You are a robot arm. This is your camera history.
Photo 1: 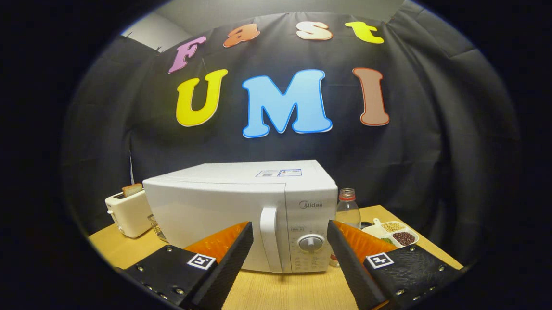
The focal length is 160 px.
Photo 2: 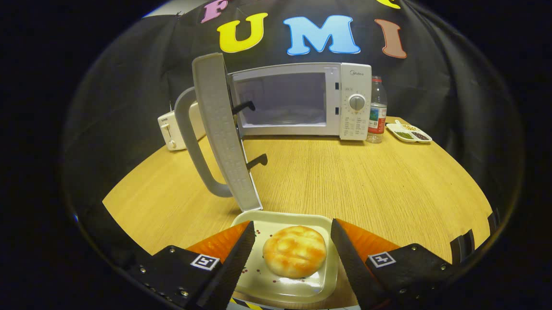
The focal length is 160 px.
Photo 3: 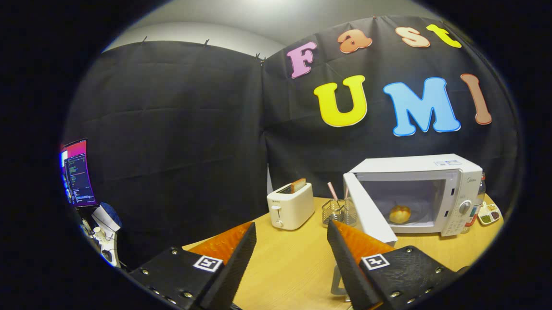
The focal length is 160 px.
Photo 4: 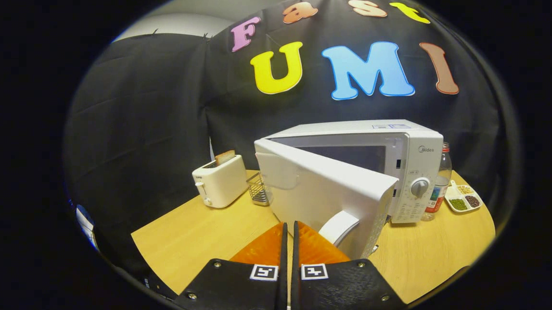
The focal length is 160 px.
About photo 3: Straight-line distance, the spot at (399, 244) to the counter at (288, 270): 32cm.
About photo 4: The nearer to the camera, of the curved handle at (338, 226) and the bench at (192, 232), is the curved handle.
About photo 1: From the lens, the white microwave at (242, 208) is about 21cm away.
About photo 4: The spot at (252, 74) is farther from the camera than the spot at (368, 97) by 25cm.
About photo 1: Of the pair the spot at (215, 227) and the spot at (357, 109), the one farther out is the spot at (357, 109).
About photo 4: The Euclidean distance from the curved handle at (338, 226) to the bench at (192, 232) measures 48cm.
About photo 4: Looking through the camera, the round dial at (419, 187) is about 19cm away.
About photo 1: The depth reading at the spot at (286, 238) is 21cm.
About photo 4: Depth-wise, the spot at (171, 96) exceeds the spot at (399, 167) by 53cm.
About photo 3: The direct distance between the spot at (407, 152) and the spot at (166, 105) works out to 127cm.
